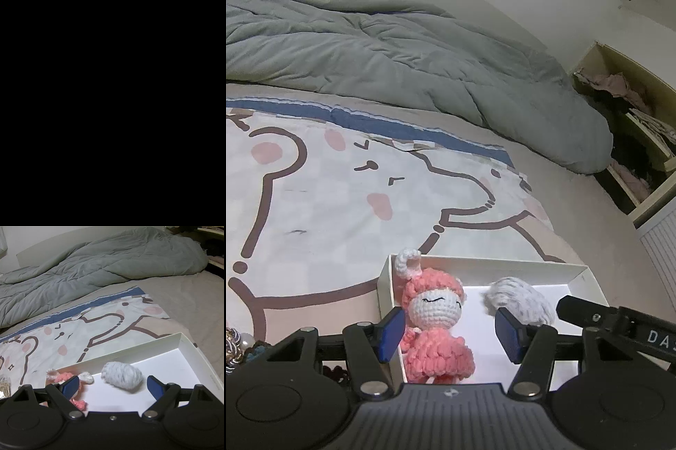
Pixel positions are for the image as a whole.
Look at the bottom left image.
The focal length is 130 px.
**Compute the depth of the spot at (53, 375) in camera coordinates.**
9.6 in

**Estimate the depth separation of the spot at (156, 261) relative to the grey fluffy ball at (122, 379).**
15.8 in

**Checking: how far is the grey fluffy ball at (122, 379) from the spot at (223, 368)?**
10.6 in

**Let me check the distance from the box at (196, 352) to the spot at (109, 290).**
19.2 in

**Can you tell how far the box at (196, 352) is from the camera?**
8.5 in

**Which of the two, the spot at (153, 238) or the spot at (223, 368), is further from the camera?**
The spot at (153, 238)

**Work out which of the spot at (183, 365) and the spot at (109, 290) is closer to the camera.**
The spot at (183, 365)

